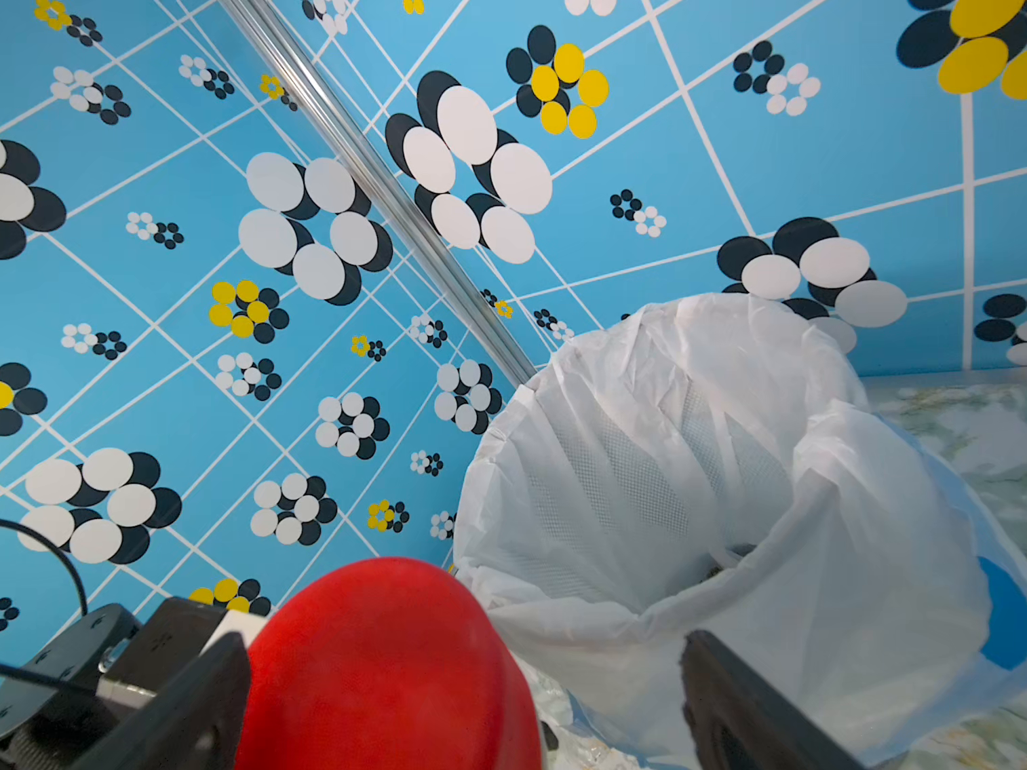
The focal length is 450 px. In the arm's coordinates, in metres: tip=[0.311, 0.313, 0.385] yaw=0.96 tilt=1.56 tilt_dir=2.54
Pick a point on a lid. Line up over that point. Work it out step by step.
Lid: pixel (390, 692)
Where the gripper would land: (456, 657)
Gap right in the image ≈ -0.011 m
Gap up in the image ≈ -0.007 m
Image right, in the arm's axes = (cos(yaw), sin(yaw)) = (cos(0.96), sin(0.96)) = (0.574, 0.819)
Image up, in the arm's axes = (-sin(yaw), cos(yaw)) = (-0.819, 0.574)
Move = gap right × image right + gap up × image up = -0.011 × (0.574, 0.819) + (-0.007) × (-0.819, 0.574) = (-0.001, -0.013) m
Goal = tip + move = (0.311, 0.313) + (-0.001, -0.013) = (0.310, 0.300) m
Length of the move = √((-0.001)² + (-0.013)²) = 0.013 m
Already lined up (within 0.02 m)? 0.013 < 0.02, so yes
